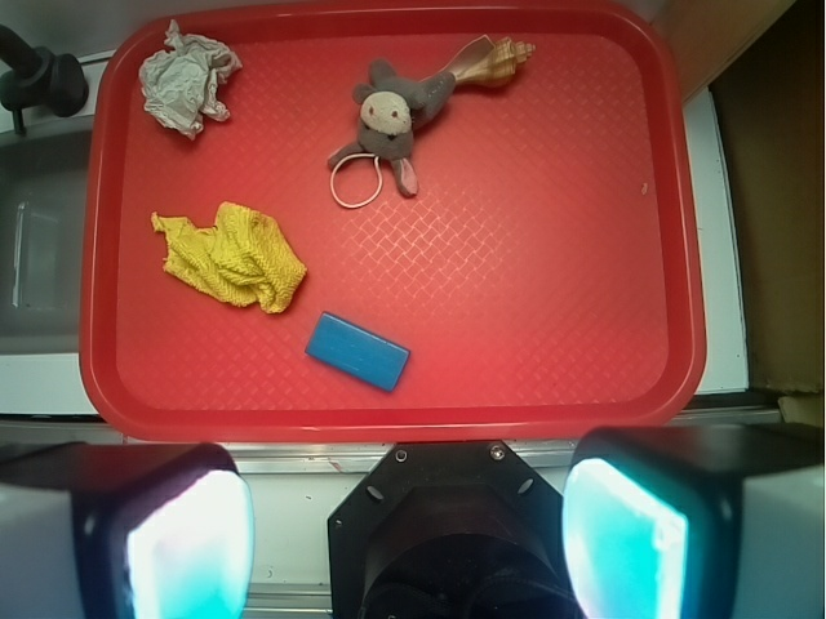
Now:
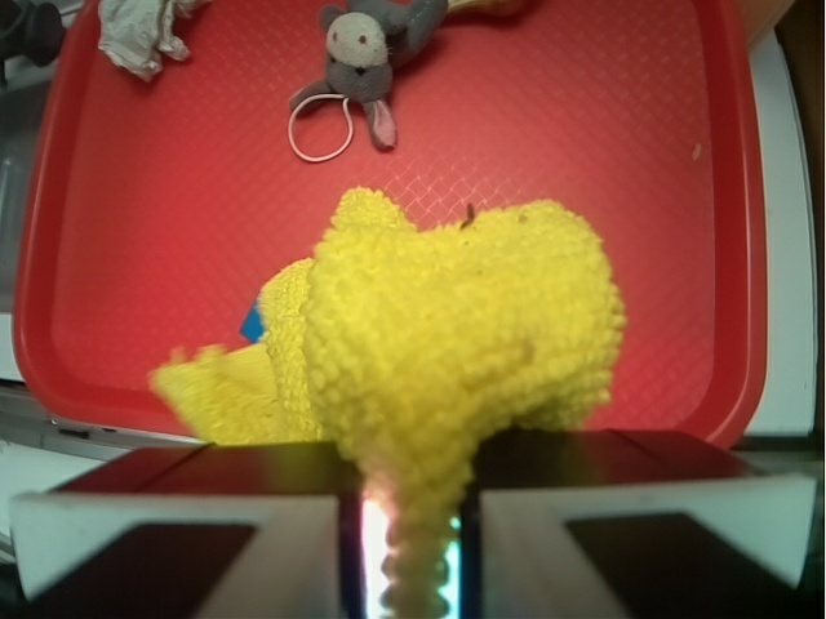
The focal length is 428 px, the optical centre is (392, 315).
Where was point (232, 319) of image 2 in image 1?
[292, 341]
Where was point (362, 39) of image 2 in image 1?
[394, 114]
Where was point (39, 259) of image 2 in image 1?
[102, 302]
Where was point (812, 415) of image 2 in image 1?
[747, 377]
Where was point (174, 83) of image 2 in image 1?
[216, 140]
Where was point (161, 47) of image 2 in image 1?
[205, 110]
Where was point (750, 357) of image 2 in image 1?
[695, 338]
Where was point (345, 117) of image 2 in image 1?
[375, 171]
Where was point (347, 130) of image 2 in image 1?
[377, 182]
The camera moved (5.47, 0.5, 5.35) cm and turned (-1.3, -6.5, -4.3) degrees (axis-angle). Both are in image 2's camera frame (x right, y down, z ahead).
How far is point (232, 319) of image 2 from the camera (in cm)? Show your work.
Same point in image 1: (292, 341)
Lens distortion: small
Without the rotation = (292, 341) rotated by (1.3, 6.5, 4.3) degrees = (341, 325)
Parallax in x = 341 − 232 = 109 px
Pixels from centre = 341 − 392 = -51 px
Depth = (focal length × move right − pixels from centre × move ahead) / parallax = (428 × 5.47 − (-51) × 5.35) / 109 = (2341.16 − (-272.85)) / 109 = 2614.01 / 109 = 24.0 cm
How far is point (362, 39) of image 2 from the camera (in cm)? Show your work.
Same point in image 1: (394, 114)
Lens distortion: too large to triangulate
Depth ≈ 19.8 cm
